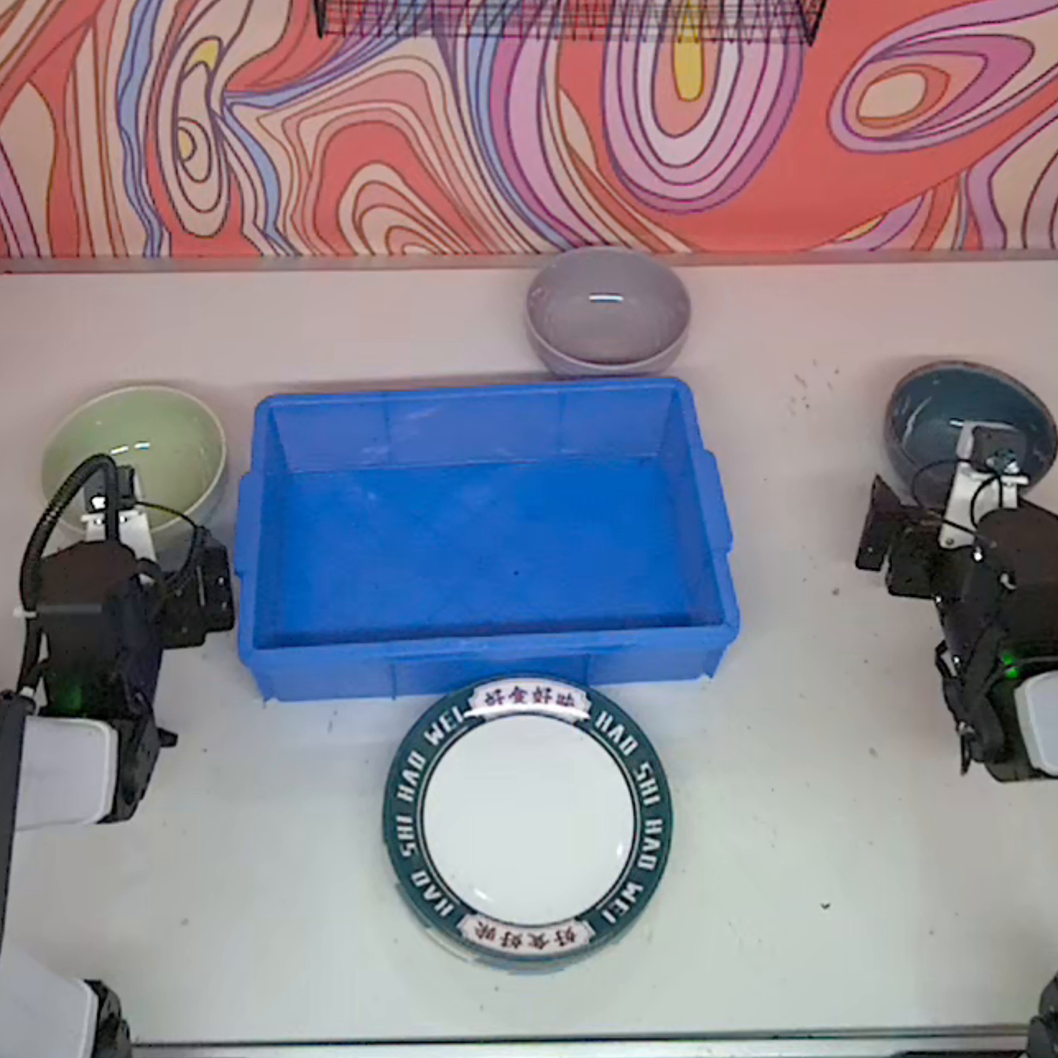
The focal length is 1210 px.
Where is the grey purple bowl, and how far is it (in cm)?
(612, 310), 115.8 cm
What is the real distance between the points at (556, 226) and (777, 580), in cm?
44.6
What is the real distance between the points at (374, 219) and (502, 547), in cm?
39.7
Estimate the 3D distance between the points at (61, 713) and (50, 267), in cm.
65.1
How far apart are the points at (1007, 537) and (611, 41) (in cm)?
57.9
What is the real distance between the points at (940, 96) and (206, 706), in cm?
86.8
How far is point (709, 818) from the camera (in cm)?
87.5
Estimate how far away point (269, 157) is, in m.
1.187
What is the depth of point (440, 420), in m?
1.049
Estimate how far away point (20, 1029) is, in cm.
57.5
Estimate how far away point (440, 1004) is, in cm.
79.8
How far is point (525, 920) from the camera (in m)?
0.796
